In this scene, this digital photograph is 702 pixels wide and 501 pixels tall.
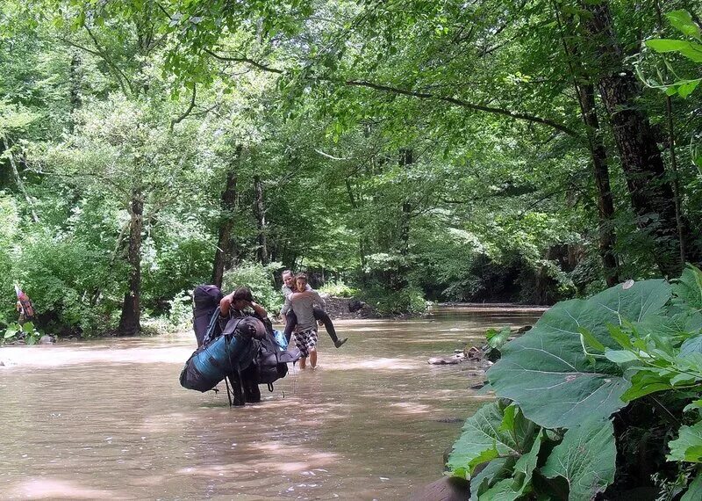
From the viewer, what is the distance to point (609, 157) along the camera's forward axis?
6945 millimetres

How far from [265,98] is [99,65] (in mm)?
10826

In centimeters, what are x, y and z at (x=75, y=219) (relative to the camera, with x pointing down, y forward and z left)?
(-111, 2248, 981)

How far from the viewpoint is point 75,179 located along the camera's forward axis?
18.4 meters

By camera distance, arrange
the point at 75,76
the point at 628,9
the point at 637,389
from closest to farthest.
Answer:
the point at 637,389, the point at 628,9, the point at 75,76

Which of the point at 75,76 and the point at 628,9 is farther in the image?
the point at 75,76

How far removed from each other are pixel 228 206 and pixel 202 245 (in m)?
2.04

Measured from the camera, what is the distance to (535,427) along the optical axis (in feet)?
8.10

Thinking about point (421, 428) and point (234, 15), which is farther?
point (234, 15)

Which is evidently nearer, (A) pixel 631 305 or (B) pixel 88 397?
(A) pixel 631 305

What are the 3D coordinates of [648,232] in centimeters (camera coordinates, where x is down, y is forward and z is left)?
(-16, 551, -259)

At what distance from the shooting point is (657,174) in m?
5.83

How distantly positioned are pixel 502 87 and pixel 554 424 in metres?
6.77

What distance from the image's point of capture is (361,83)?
7656 millimetres

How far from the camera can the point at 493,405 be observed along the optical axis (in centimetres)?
275

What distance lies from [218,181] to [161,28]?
1724 cm

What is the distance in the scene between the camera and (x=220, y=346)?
655 cm

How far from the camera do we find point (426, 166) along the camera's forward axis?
2211 cm

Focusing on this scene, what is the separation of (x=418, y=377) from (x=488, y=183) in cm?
1498

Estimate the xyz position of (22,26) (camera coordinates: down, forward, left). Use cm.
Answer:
(-491, 1391, 723)

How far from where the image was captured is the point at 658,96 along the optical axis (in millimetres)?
5066

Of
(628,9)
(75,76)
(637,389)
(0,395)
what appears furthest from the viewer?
(75,76)

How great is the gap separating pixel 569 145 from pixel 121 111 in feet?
47.5
